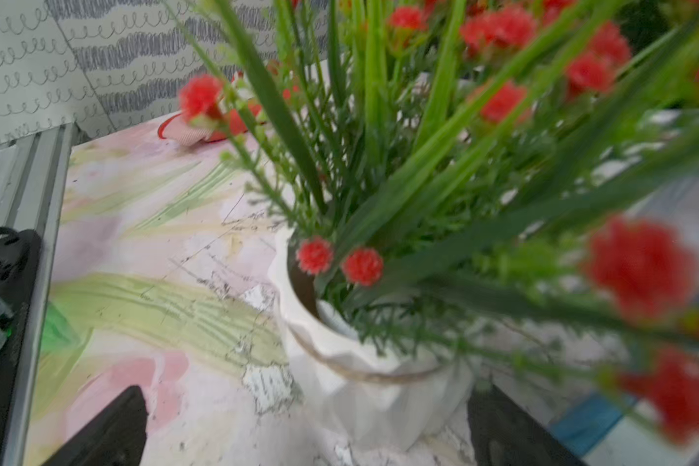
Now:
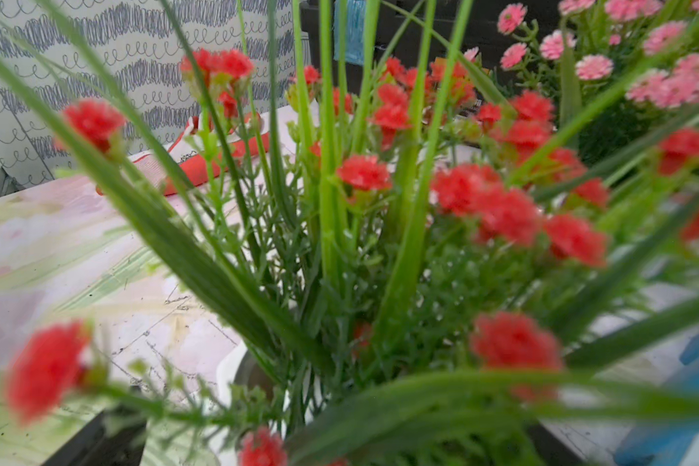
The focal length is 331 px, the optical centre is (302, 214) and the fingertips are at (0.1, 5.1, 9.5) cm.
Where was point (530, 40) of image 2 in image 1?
out of view
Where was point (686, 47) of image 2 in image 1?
out of view
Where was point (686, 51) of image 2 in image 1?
out of view
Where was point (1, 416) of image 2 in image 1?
[98, 302]
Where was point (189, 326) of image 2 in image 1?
[242, 242]
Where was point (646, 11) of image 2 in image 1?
out of view
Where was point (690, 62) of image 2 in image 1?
out of view
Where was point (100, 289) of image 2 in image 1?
[167, 214]
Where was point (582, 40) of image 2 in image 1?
out of view
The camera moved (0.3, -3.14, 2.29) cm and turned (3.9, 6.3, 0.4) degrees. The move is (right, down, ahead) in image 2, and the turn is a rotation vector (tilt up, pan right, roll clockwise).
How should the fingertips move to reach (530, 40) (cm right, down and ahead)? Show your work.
Match in image 1: out of view, so can't triangulate
Depth: about 15.1 cm
Right of the camera: about 10.4 cm
Down from the camera: about -7.4 cm
From the fingertips = (right, down, depth) - fingertips = (10.4, -7.4, 15.1) - (0.1, 5.1, 9.5) = (10.3, -12.5, 5.6) cm
Between the fingers? no
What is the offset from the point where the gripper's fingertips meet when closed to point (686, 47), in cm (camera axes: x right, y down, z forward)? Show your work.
Match in image 1: out of view, so can't triangulate
Depth: about 11.9 cm
Right of the camera: about 13.9 cm
Down from the camera: about -5.6 cm
From the fingertips = (right, down, depth) - fingertips = (13.9, -5.6, 11.9) - (0.1, 5.1, 9.5) = (13.8, -10.7, 2.4) cm
Between the fingers? no
